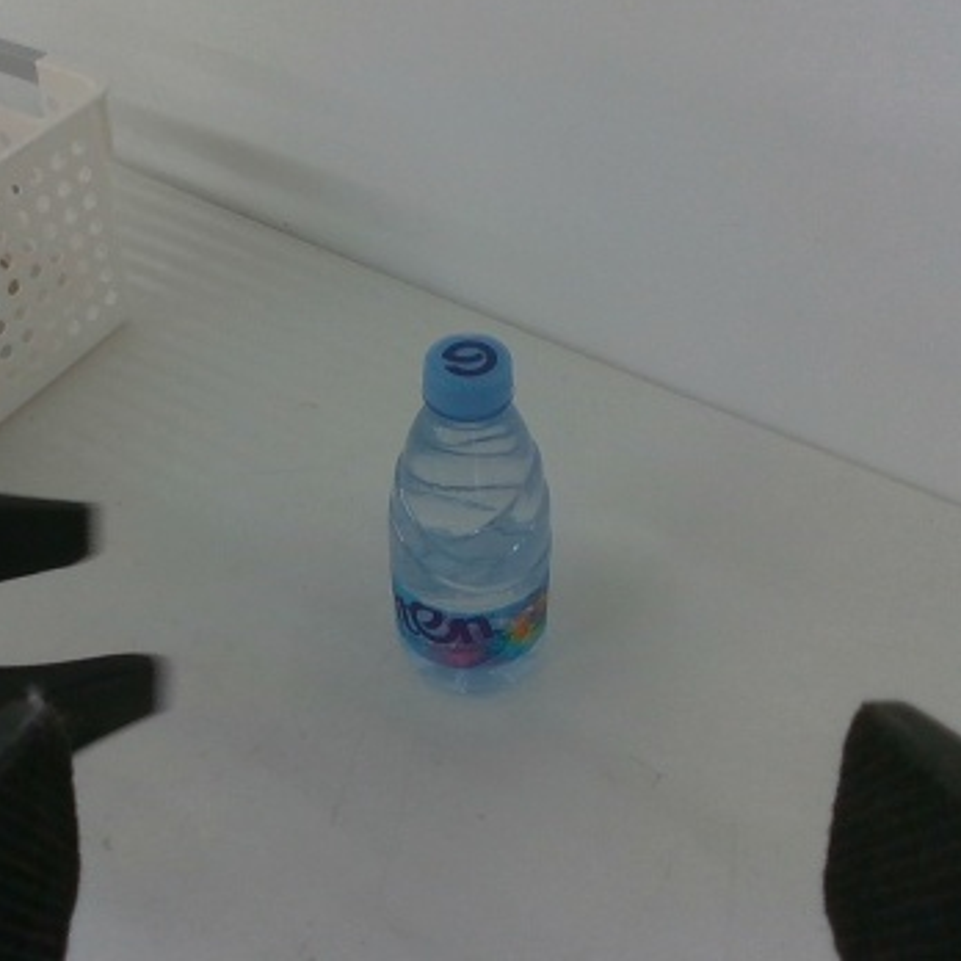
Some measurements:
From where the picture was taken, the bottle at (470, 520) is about 45.8 cm away.
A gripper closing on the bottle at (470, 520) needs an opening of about 6.1 cm.
